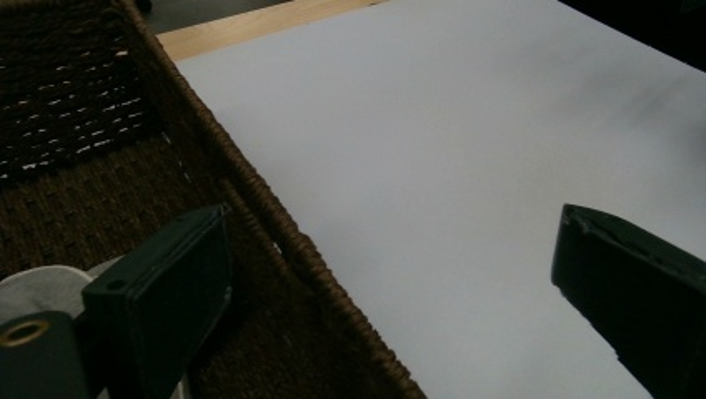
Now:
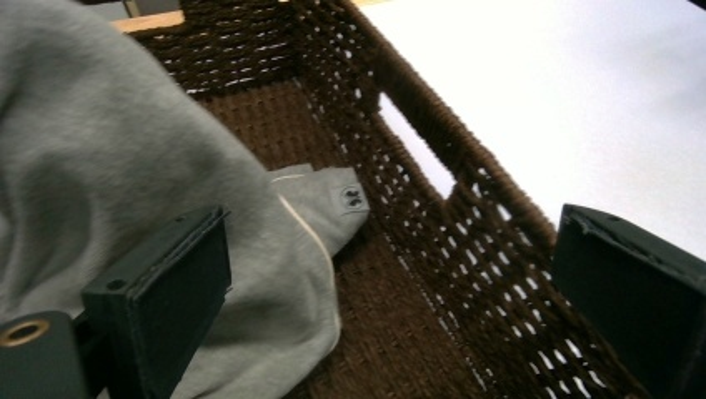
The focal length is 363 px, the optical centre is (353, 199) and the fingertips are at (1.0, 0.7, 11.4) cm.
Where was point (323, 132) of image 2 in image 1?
[195, 193]
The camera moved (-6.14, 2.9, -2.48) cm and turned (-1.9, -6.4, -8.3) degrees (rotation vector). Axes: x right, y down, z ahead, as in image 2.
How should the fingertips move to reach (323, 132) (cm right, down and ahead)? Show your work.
Match in image 1: (195, 193)
Lens distortion: small
Corrected for the turn = (195, 193) rotated by (1.9, 6.4, 8.3) degrees = (244, 162)
Shift in x = 244 − 323 = -79 px
Pixels from centre = 244 − 353 = -109 px
Depth = (focal length × move right − pixels from centre × move ahead) / shift = (363 × (-6.14) − (-109) × (-2.48)) / (-79) = (-2228.82 − 270.32) / (-79) = -2499.14 / (-79) = 31.6 cm
Right of the camera = (x − centre x) × depth / focal length = (323 − 353) × 31.6 / 363 = -2.6 cm
Down from the camera = (y − centre y) × depth / focal length = (132 − 199) × 31.6 / 363 = -5.8 cm
Offset = (right, down, depth) − fingertips = (-2.6, -5.8, 31.6) − (1.0, 0.7, 11.4) = (-3.6, -6.5, 20.2) cm
Would closing now pinch that exact spot? no
